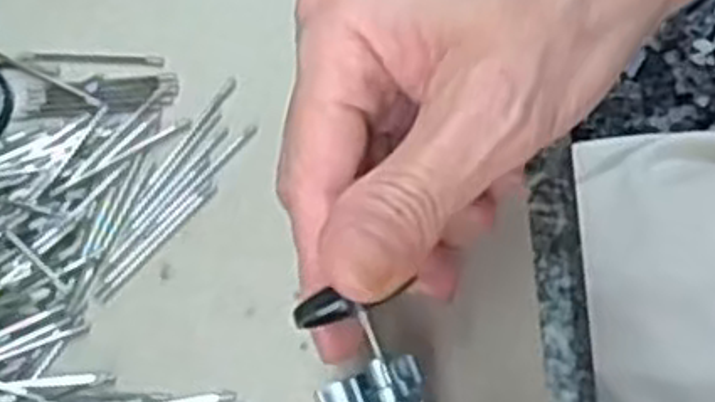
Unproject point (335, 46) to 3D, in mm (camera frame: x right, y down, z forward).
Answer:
(-5, -33, 245)

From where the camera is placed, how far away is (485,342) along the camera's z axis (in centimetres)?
30.7

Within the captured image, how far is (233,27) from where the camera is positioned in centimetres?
34.8

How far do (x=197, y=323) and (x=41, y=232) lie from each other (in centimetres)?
5.1

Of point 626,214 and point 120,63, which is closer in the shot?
point 120,63

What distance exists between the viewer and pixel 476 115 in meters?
0.235

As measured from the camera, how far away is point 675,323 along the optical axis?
0.485m

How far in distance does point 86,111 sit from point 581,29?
0.163 meters

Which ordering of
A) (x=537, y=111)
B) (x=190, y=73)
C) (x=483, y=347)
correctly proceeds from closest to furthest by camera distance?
1. (x=537, y=111)
2. (x=483, y=347)
3. (x=190, y=73)

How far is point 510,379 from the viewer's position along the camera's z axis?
30.4 centimetres

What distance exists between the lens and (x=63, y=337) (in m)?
0.318

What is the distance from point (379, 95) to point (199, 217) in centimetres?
9.6

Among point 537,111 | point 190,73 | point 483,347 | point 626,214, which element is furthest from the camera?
point 626,214

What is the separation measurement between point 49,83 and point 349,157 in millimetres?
133

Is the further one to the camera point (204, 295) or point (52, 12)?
point (52, 12)

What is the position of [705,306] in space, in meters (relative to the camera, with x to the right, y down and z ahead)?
(0.149, 0.045, 0.478)

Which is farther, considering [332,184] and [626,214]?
[626,214]

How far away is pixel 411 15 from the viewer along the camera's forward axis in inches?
9.50

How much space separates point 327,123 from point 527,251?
0.090 meters

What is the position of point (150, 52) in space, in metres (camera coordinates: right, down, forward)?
(-0.062, -0.045, 0.347)

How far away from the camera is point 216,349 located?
315mm

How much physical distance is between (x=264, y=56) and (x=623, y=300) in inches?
9.02

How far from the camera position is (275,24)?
34.7cm
